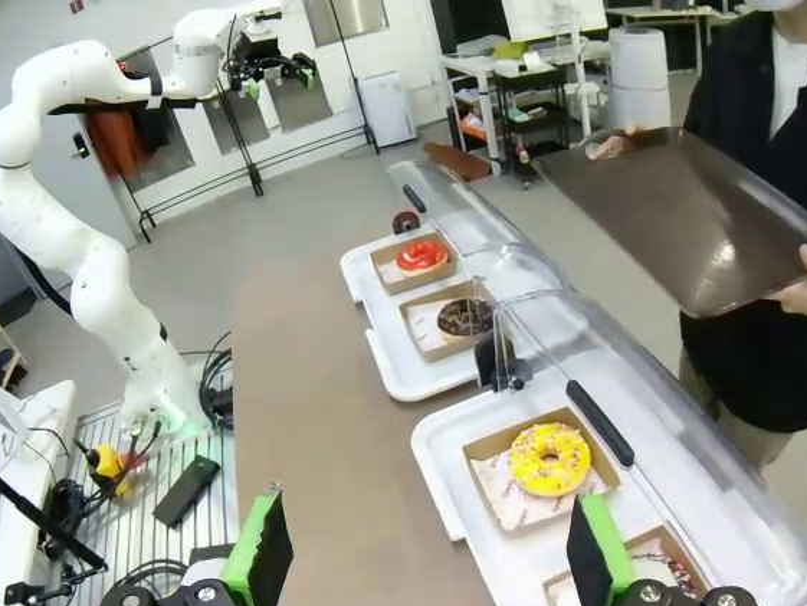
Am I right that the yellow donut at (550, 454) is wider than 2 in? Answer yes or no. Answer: Yes.
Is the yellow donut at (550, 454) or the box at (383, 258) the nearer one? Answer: The yellow donut.
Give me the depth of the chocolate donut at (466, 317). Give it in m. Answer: Approximately 0.782 m.
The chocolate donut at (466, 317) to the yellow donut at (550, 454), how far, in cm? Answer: Approximately 26.8 cm.
